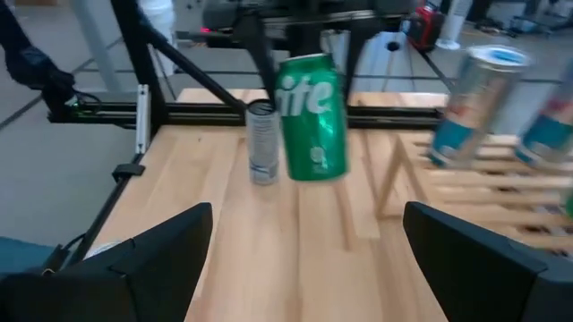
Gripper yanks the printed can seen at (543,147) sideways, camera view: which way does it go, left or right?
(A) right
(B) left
B
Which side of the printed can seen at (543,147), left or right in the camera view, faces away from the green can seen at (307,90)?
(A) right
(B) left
A
